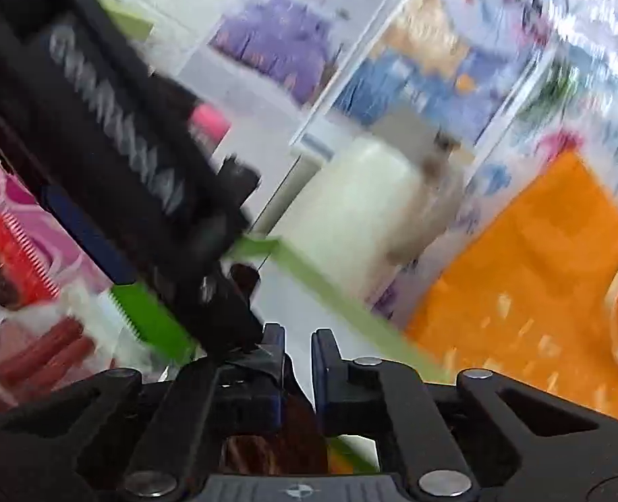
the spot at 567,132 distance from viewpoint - 51.6 centimeters
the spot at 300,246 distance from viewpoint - 50.6 centimeters
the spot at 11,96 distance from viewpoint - 6.6 centimeters
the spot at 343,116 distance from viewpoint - 61.6 centimeters
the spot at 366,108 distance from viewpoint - 60.6 centimeters
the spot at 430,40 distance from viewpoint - 57.5 centimeters
